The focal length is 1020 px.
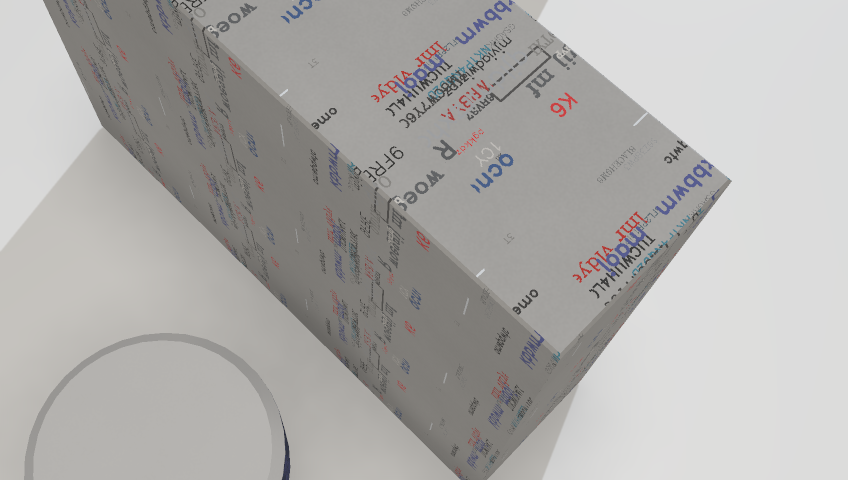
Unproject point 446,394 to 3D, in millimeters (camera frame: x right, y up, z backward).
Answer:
(7, -46, -300)

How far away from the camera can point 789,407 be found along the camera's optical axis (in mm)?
388

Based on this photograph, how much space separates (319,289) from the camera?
329 mm

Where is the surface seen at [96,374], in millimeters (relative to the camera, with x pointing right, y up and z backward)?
(-110, -45, -342)

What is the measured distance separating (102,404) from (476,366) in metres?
0.15

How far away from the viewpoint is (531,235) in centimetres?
22.1

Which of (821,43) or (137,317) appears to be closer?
(137,317)

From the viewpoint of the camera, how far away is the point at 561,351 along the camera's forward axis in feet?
0.69

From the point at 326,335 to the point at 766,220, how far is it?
0.19 m

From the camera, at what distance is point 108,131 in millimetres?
415

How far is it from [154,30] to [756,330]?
0.26 metres

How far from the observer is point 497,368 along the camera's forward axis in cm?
24.6

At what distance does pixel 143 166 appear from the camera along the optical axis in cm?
41.1

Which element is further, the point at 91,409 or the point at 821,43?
the point at 821,43

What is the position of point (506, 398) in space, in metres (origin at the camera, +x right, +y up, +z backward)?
(0.021, -0.040, -0.257)

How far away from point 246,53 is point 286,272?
4.96 inches

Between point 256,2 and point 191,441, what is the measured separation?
159mm

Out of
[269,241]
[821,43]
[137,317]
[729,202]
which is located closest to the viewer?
[269,241]

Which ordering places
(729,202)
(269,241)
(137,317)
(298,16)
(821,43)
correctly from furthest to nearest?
(821,43) > (729,202) > (137,317) > (269,241) > (298,16)

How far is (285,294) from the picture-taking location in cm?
37.5

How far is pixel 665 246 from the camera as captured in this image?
0.22 meters

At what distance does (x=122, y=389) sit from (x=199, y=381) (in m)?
0.03

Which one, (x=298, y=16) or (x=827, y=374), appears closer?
(x=298, y=16)
